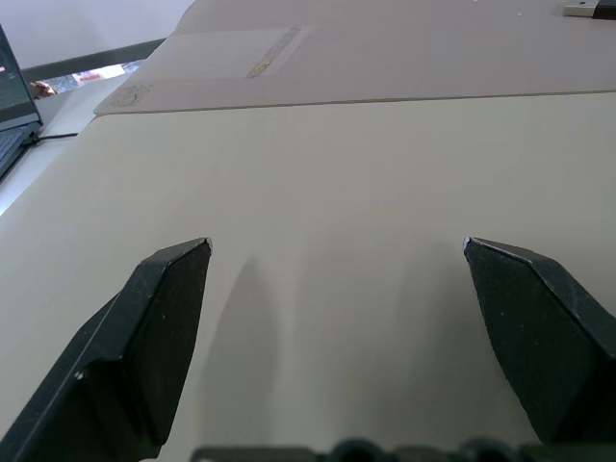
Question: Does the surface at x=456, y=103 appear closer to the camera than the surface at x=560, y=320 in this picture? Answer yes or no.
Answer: No

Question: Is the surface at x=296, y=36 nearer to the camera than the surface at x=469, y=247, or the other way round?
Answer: Going with the surface at x=469, y=247.

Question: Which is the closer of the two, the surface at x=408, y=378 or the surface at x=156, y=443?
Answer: The surface at x=156, y=443 is closer to the camera.

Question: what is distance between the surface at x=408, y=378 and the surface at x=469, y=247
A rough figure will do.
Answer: I get 0.04 m.

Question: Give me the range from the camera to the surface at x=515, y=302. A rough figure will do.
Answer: Depth: 0.08 m.

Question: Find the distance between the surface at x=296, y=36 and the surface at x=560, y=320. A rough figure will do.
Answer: Best guess: 0.25 m.

